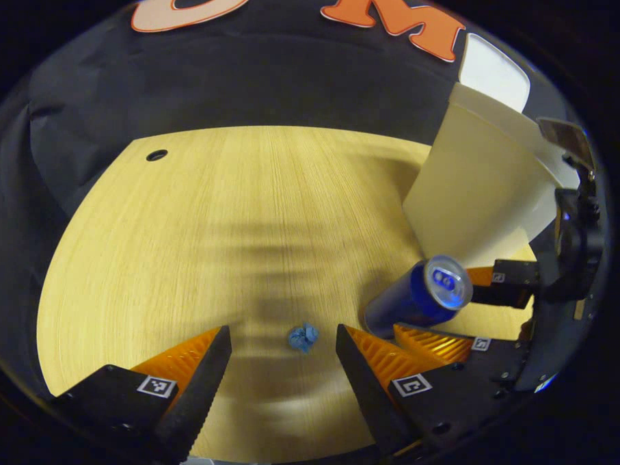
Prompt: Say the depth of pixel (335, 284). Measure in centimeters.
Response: 19.5

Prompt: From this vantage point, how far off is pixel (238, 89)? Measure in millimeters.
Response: 311

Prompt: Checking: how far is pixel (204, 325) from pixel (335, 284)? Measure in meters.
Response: 0.122

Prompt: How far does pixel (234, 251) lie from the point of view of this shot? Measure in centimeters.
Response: 20.3

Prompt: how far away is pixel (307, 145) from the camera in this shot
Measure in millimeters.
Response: 366

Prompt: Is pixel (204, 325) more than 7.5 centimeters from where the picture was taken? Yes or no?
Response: yes

